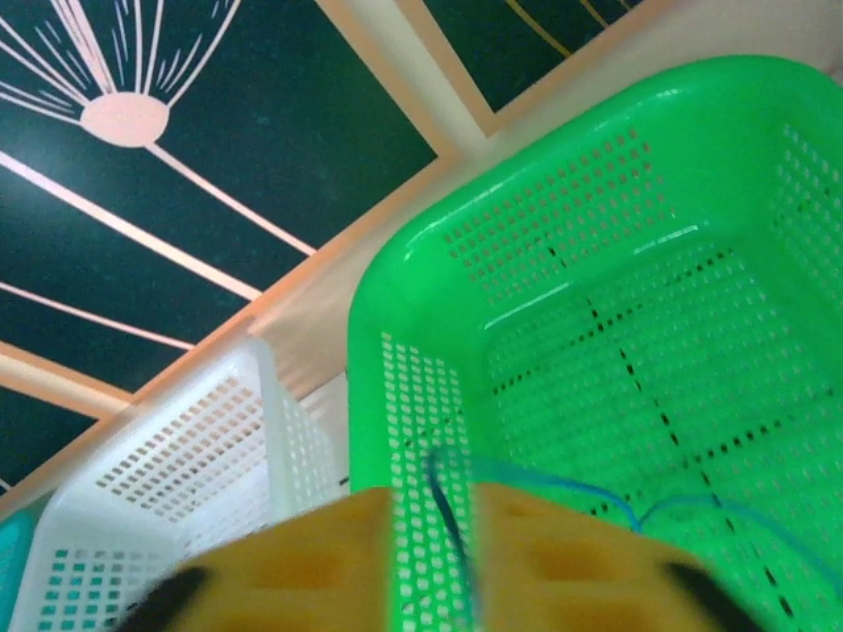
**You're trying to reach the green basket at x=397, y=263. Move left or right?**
Left

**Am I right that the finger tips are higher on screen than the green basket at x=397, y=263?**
No

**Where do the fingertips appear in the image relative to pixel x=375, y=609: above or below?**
Above

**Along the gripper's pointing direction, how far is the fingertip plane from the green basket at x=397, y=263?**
24.5 centimetres

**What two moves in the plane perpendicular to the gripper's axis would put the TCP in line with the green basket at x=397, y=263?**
1.8 centimetres to the left / 4.3 centimetres down

